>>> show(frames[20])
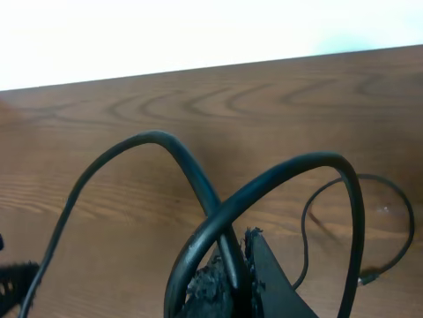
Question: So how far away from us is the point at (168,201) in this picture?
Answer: 503 millimeters

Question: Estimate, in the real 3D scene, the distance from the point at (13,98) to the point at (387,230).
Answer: 974 millimeters

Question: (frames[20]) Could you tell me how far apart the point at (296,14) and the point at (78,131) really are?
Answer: 528 millimeters

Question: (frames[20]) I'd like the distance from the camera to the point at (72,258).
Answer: 520 millimeters

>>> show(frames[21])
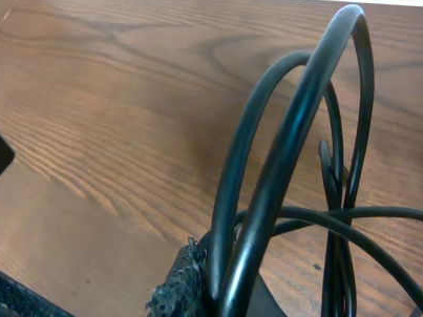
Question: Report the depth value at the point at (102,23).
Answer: 574 millimeters

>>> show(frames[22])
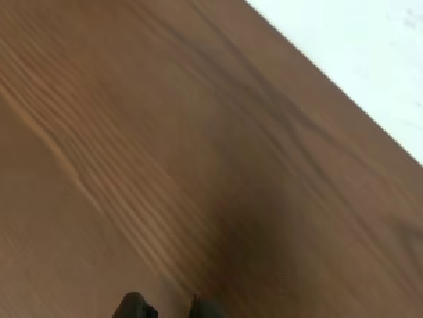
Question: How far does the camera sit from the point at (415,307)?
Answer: 483 millimeters

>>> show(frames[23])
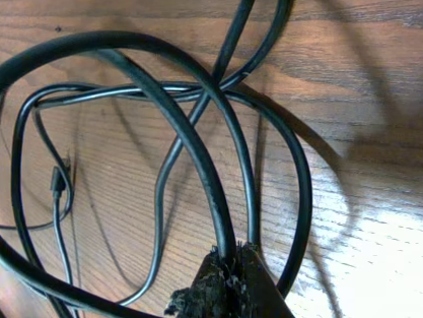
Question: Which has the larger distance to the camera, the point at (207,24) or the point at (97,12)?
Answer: The point at (97,12)

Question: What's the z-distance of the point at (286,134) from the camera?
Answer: 124 millimeters

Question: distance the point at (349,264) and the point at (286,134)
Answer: 53 millimeters

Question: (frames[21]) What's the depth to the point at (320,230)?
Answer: 332 millimeters

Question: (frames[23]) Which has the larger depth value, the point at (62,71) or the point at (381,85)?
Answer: The point at (62,71)

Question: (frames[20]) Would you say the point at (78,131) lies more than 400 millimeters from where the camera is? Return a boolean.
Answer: True

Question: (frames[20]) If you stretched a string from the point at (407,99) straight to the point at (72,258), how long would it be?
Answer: 627 millimeters

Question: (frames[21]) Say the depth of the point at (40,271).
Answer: 430 millimeters

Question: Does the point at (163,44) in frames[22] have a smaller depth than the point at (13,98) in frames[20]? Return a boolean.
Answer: True

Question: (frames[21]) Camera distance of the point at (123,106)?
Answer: 484 millimeters

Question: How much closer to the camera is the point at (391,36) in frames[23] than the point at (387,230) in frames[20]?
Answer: 263 millimeters

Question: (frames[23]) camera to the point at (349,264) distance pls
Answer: 119 millimeters

